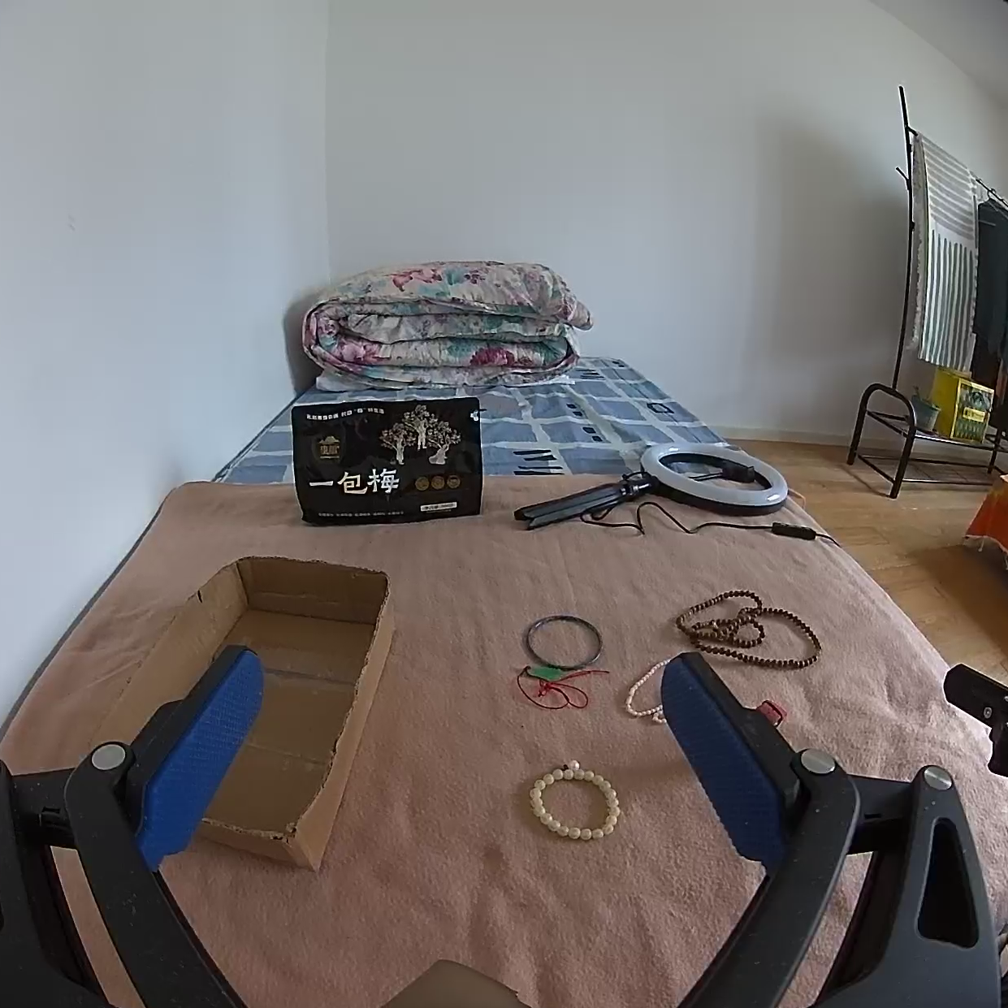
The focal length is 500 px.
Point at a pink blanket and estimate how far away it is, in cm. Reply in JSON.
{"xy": [456, 893], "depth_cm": 23.4}
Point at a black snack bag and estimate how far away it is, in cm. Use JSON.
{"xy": [389, 460], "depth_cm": 60.3}
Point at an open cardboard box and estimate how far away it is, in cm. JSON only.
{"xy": [284, 690], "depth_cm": 37.3}
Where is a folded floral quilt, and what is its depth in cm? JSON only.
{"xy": [448, 326], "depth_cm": 119.7}
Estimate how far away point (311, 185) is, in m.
1.223
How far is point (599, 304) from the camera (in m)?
1.592
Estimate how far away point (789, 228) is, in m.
1.390
